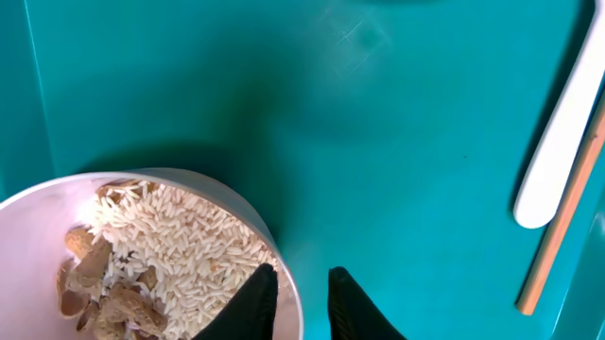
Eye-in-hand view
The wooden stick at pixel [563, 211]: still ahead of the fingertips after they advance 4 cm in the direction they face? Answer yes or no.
Yes
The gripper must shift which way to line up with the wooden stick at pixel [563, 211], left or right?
Right
